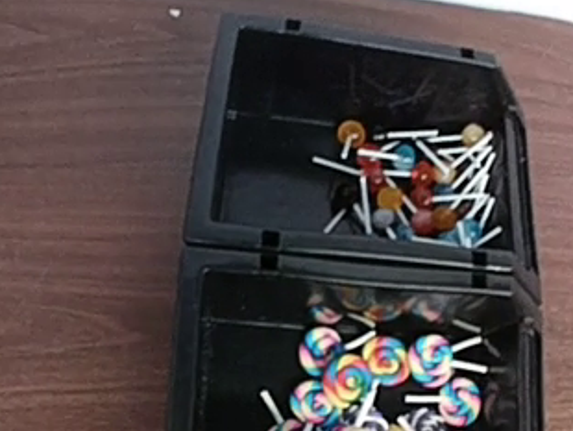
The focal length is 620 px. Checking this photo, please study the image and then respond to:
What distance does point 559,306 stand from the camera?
0.338 m

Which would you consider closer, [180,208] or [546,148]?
[180,208]

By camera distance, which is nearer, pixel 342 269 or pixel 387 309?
pixel 342 269

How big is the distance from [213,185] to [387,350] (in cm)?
12.4

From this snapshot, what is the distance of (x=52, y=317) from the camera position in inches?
12.08

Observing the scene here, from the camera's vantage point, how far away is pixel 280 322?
306mm

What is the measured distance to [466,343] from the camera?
304 mm

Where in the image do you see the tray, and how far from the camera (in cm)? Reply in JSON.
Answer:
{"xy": [183, 424], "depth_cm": 21.7}

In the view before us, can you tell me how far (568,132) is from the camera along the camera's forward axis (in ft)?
1.276

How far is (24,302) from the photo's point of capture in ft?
1.012

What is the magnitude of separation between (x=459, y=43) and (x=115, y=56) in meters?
0.227

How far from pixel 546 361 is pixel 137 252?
235mm

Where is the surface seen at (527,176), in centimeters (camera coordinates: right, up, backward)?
(13.0, 2.3, -31.9)

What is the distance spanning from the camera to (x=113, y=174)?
341mm

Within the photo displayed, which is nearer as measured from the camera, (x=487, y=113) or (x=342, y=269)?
(x=342, y=269)

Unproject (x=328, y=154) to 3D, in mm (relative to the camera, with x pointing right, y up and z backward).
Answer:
(24, 35, -357)

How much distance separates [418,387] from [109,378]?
6.18 inches

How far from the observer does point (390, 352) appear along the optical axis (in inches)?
12.03
